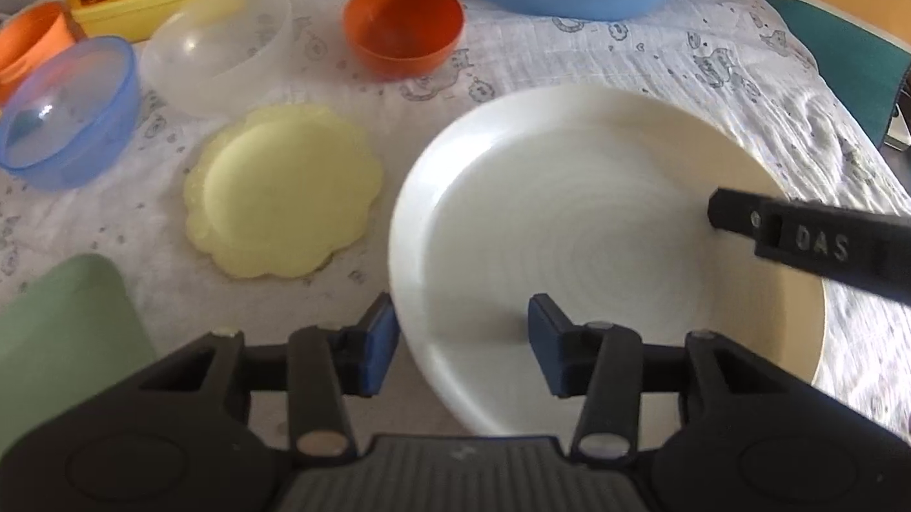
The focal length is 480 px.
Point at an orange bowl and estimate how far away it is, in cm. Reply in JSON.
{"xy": [403, 24], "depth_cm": 26.7}
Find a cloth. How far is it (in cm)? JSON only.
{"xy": [651, 59], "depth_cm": 28.8}
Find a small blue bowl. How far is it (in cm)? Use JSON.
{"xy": [67, 111], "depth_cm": 23.0}
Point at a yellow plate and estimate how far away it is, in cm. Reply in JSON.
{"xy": [283, 188], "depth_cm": 21.5}
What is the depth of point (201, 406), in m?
0.063
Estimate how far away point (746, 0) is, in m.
0.350
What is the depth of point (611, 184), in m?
0.199
